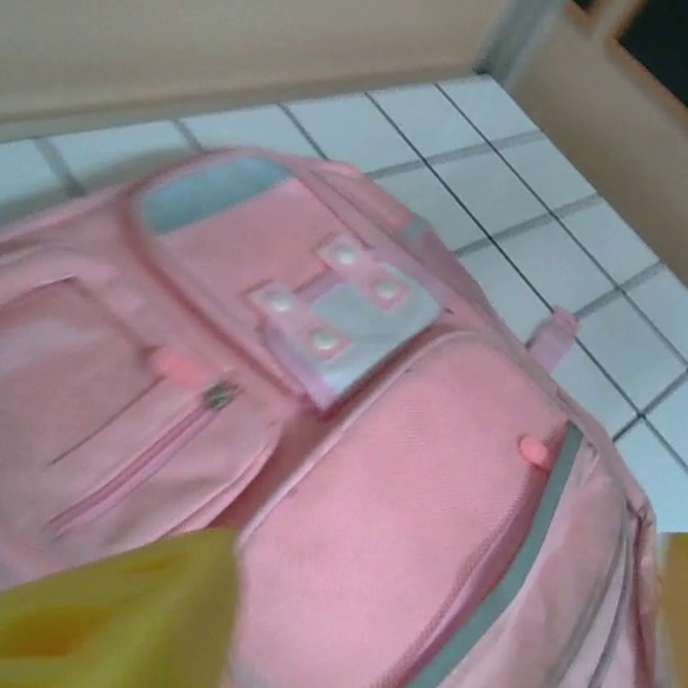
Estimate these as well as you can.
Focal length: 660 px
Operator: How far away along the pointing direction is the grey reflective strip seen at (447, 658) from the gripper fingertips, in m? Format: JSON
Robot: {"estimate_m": 0.121}
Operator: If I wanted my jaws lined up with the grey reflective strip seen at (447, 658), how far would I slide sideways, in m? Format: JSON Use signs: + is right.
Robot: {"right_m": 0.003}
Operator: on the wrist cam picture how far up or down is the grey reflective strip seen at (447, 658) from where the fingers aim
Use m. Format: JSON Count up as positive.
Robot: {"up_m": -0.182}
